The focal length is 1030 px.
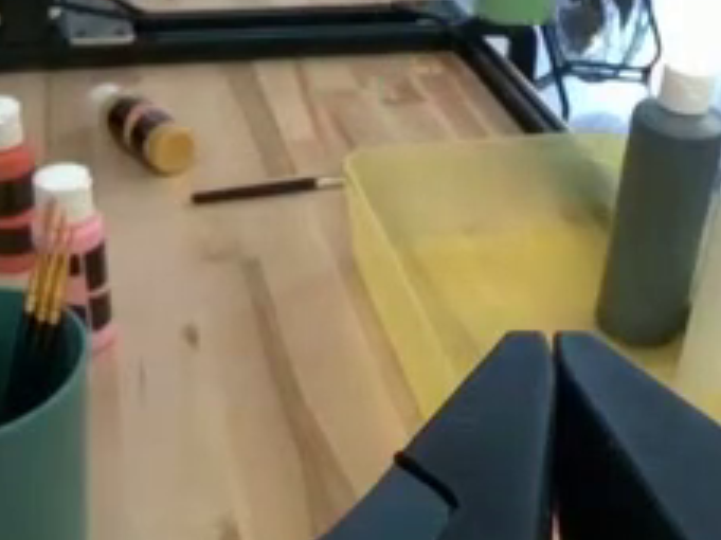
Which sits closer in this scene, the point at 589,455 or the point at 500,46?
the point at 589,455

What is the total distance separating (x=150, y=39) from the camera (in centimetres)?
86.8

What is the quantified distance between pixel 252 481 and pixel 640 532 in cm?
43.0

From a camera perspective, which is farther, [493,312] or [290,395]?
[493,312]

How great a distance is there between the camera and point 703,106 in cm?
49.7

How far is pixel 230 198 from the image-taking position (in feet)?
2.276

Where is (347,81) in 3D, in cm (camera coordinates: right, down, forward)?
(-0.9, -15.8, 86.0)

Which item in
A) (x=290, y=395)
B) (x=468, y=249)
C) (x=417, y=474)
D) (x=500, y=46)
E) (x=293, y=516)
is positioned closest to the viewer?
(x=417, y=474)

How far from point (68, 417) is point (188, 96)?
503mm

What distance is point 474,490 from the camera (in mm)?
71

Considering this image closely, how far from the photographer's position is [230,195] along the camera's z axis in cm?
69.5

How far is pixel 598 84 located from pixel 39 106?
7.541ft

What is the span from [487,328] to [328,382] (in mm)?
103

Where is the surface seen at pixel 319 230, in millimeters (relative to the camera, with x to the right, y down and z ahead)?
(-25, -26, 665)

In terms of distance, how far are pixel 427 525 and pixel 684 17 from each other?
3622 mm

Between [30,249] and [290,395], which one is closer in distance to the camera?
[290,395]

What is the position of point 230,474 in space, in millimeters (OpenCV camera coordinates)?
(-58, 93, 491)

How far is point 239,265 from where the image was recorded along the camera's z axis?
63.1cm

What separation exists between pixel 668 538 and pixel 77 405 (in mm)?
319

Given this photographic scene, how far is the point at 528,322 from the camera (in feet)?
1.948

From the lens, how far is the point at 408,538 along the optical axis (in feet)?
0.215

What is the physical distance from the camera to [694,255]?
54.0 centimetres

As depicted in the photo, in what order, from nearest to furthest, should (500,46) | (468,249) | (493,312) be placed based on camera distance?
(493,312) → (468,249) → (500,46)
